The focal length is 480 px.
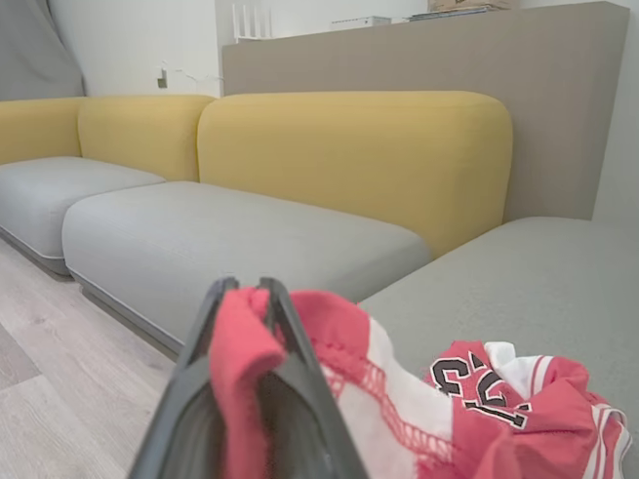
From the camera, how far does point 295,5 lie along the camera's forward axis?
7.194 feet

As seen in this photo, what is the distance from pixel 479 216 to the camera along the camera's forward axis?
1316 millimetres

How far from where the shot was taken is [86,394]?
3.674 ft

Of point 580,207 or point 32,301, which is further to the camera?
point 32,301

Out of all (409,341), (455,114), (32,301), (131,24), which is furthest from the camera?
(131,24)

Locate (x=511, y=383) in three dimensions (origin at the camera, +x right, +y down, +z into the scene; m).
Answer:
(0.189, 0.144, 0.499)

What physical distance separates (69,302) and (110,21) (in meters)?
1.98

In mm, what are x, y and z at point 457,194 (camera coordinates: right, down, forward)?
(340, -115, 1247)

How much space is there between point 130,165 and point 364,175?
4.604ft

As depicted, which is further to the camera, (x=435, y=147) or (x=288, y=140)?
(x=288, y=140)

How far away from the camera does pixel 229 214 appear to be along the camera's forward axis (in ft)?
4.34

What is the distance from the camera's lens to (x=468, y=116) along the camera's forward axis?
48.39 inches

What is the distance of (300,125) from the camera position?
1.53 metres

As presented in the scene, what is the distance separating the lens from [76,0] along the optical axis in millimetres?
2971

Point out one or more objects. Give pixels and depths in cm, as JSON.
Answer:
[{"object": "seat", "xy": [614, 307], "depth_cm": 80.3}]

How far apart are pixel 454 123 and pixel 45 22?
3074 mm

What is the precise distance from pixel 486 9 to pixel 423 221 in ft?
2.27

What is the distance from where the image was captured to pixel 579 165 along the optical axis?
1291mm
